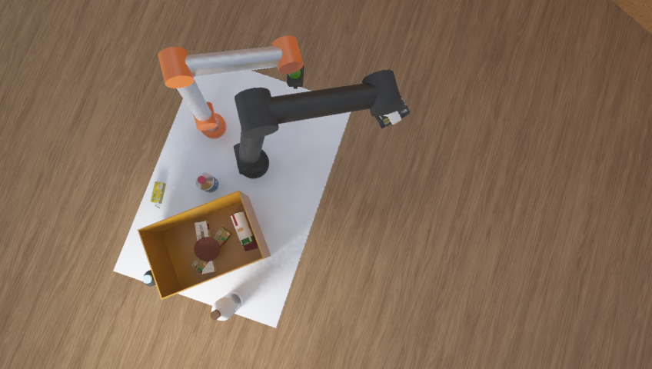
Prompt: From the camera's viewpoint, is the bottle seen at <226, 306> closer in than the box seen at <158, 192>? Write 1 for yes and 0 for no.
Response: 1

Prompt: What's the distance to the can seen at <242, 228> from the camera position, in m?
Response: 1.64 meters

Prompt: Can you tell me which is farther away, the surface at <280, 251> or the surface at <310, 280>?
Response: the surface at <310, 280>

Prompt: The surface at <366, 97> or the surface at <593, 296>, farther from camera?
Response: the surface at <593, 296>

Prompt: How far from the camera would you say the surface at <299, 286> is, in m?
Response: 2.30 meters

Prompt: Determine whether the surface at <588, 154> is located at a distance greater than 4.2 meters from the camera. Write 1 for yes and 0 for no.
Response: 0

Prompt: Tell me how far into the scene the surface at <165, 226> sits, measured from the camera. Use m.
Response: 1.61 meters

